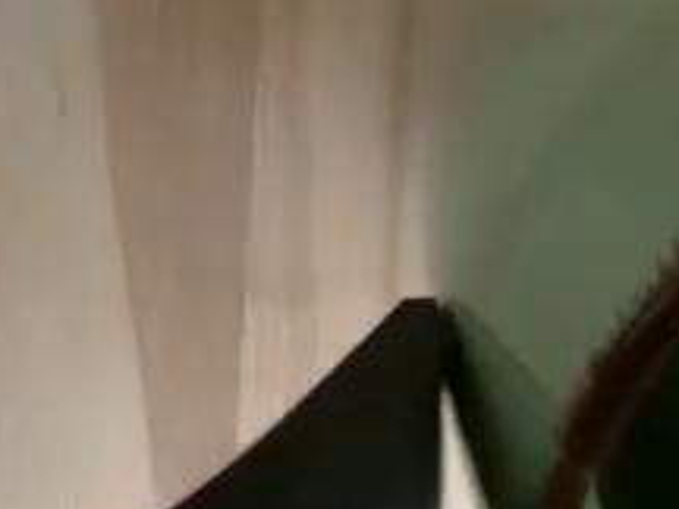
Query: What's the depth to the spot at x=306, y=155?
Result: 0.172 m
Query: Checking: how far is the spot at x=281, y=61 from my camera right now?
Result: 0.165 m
Query: Give the depth of the spot at x=161, y=139 relative to the camera.
Result: 0.168 m
Query: Could you estimate how far the spot at x=479, y=397 is from the camera?
Result: 0.092 m
Query: Which object has the greater depth, the spot at x=61, y=224 or the spot at x=322, y=438?
Result: the spot at x=61, y=224
